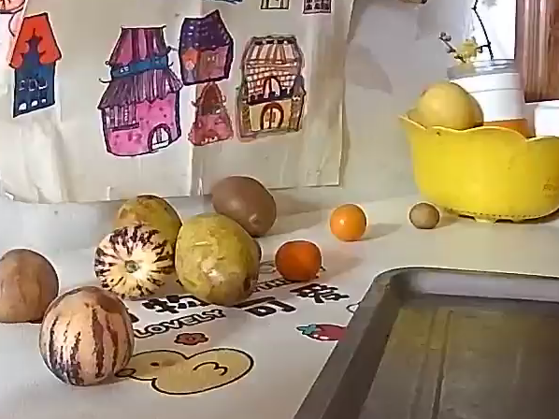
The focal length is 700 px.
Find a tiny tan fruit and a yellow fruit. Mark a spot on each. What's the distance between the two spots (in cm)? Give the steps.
Tiny tan fruit: pixel (422, 215), depth ~ 67.7 cm
Yellow fruit: pixel (448, 106), depth ~ 65.3 cm
Gap across the image ~ 10.8 cm
Depth gap = 67.7 - 65.3 = 2.4 cm
Total distance = sqrt(gap across the image**2 + depth gap**2) = sqrt(10.8**2 + 2.4**2) = 11.1 cm
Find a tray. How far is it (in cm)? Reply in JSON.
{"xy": [510, 389], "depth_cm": 34.4}
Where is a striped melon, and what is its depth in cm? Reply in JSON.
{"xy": [86, 335], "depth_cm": 32.1}
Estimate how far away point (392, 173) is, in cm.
80.7
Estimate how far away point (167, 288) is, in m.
0.49
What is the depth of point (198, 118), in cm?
61.7
